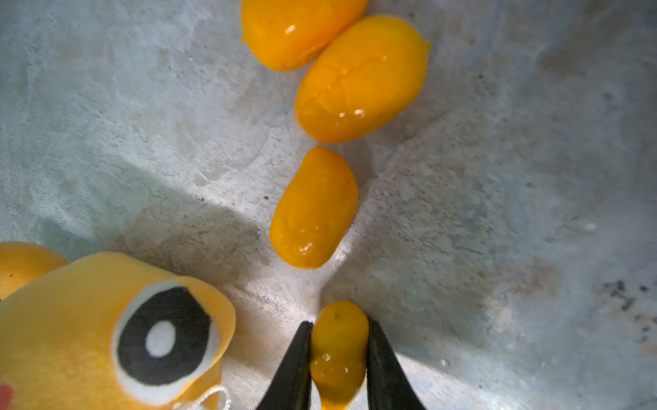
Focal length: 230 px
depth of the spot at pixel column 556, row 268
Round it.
7 cm.
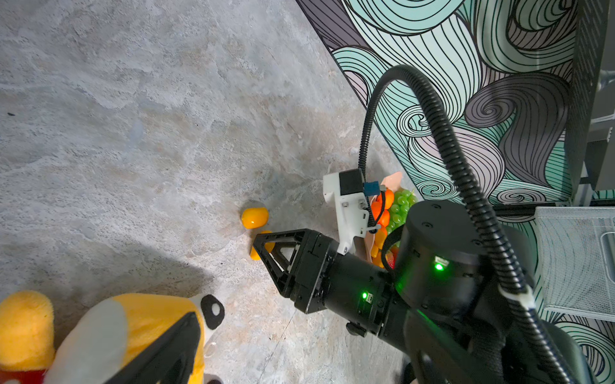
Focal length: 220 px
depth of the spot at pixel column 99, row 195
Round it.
18 cm.
